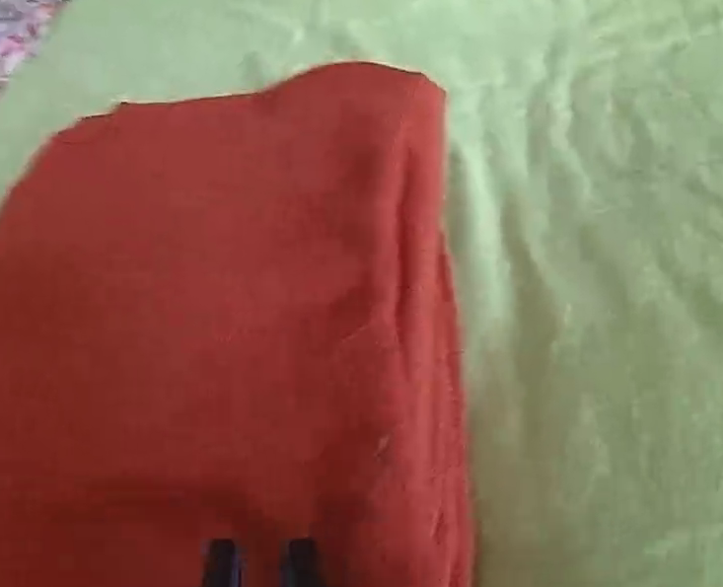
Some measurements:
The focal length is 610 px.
Depth reading at pixel column 197, row 256 (centimeters)?
Answer: 21.3 cm
Give me the range from the camera to pixel column 614, row 150. (Unit: centimeters)
Answer: 24.2 cm
Pixel column 614, row 268 is how far from the camera (centimeters)?
Answer: 20.0 cm
depth of pixel column 47, row 49
(Unit: centimeters)
Answer: 62.6 cm
What's the depth to pixel column 688, row 508 (centimeters)?
Answer: 12.8 cm
By how much does the camera's distance to pixel column 198, row 95 exceed its distance to pixel column 403, row 192 (centimeters)?
Answer: 22.9 cm
